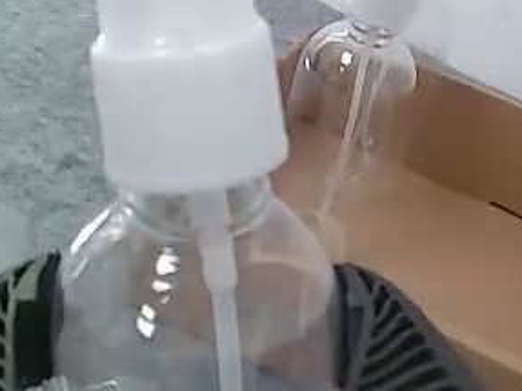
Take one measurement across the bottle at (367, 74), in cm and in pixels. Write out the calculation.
Physical size: about 4.1 cm
Opposite edges: (301, 55), (411, 88)
Size in the image = sqrt((411 - 301)^2 + (88 - 55)^2) = 115 px
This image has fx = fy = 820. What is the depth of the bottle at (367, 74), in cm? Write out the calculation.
Depth = focal length * physical size / size in the image = 820 * 4.1 / 115 = 29.2 cm
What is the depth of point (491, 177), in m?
0.38
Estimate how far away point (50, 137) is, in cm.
37.0
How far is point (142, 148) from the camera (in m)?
0.09
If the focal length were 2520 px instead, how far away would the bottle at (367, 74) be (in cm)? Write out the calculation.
Depth = focal length * physical size / size in the image = 2520 * 4.1 / 115 = 89.8 cm
